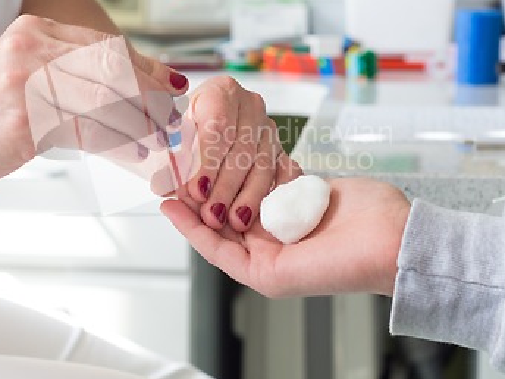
What is the true length of the blue container at (477, 46), not its size in pixels? Answer: Physically, the blue container at (477, 46) is about 8 centimeters in length.
What's the spatial distance between the white plastic container at (400, 3) and the blue container at (477, 46)? Answer: Straight-line distance, the white plastic container at (400, 3) to the blue container at (477, 46): 25 centimeters.
how far away is the blue container at (477, 46) from the camera in this shot Answer: The blue container at (477, 46) sits 179 centimeters from the camera.
